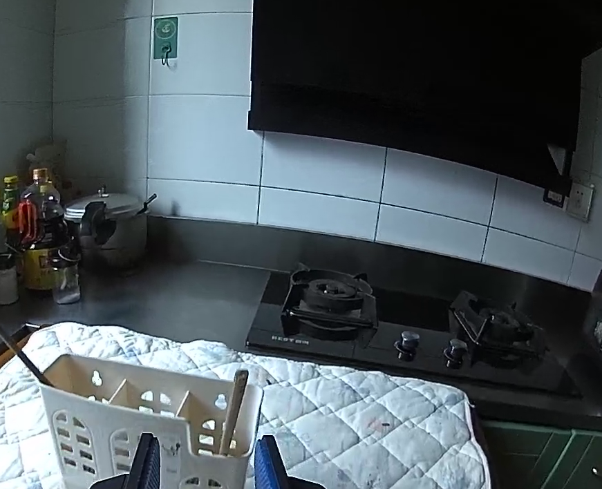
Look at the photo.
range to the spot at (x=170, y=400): 0.355 m
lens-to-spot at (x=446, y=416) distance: 0.577 m
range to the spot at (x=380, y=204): 1.163 m
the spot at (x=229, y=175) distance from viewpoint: 1.165 m
